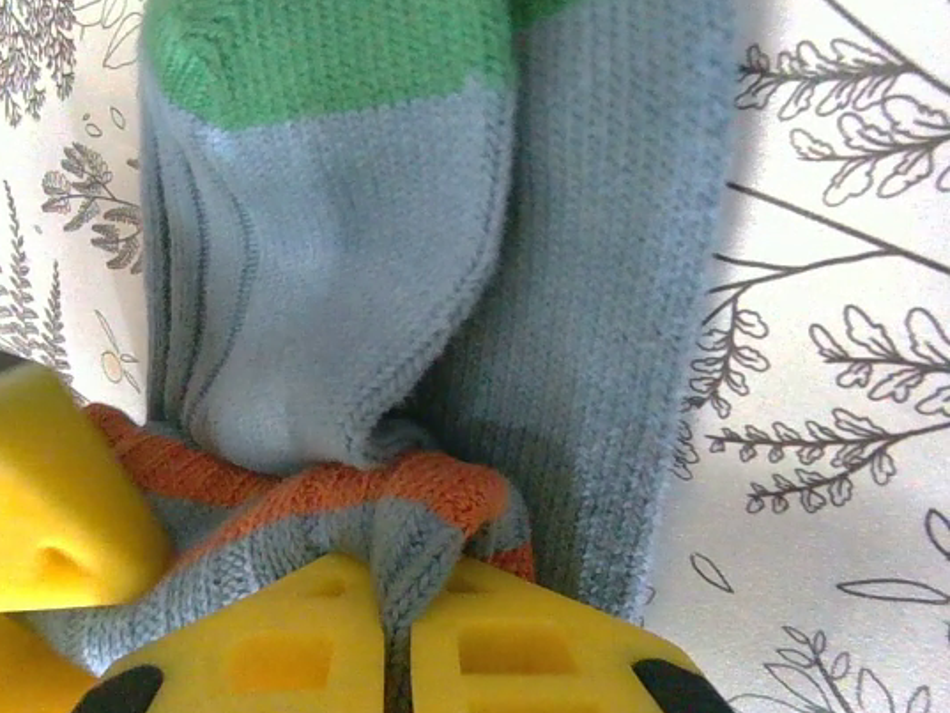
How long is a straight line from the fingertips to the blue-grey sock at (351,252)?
The Euclidean distance from the gripper fingertips to the blue-grey sock at (351,252) is 1.8 inches.
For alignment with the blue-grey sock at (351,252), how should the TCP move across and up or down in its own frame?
The sideways and vertical offset from the gripper's axis to the blue-grey sock at (351,252) is 0.2 inches to the left and 1.7 inches up.
